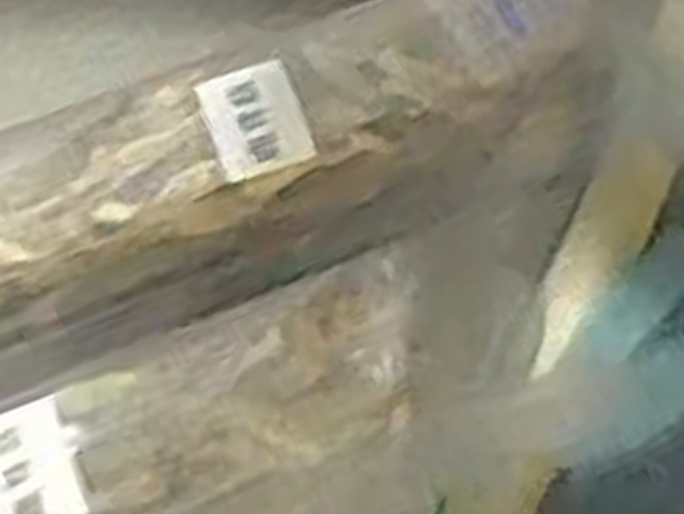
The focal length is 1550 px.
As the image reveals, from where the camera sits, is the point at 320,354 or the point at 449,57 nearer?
the point at 320,354

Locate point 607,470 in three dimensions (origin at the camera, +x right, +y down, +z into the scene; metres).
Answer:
(0.157, 0.126, 0.945)

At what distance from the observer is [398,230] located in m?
0.535

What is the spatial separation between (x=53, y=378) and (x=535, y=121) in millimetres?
187

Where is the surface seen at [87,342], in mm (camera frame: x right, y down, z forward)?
(-86, 29, 521)

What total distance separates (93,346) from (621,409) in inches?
19.66

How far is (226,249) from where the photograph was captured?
1.699 feet

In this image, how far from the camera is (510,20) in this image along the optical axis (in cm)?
53.0

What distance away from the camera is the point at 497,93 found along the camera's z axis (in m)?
0.528

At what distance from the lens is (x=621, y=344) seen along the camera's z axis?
95.5 centimetres

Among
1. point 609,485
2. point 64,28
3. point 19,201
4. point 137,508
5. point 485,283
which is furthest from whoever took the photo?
point 609,485

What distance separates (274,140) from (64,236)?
0.246 ft

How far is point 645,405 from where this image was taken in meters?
0.948

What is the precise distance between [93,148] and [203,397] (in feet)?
0.315

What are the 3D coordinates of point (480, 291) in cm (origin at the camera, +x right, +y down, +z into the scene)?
(4.9, 1.2, 55.4)

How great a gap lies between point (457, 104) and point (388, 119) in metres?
0.025

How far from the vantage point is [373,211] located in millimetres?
530

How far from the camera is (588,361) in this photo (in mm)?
952

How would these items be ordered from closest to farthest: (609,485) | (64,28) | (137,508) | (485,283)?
(137,508) < (485,283) < (64,28) < (609,485)

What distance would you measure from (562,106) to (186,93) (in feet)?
0.429

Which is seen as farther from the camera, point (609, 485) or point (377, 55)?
point (609, 485)

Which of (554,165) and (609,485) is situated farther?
(609,485)

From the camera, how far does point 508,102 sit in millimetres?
530
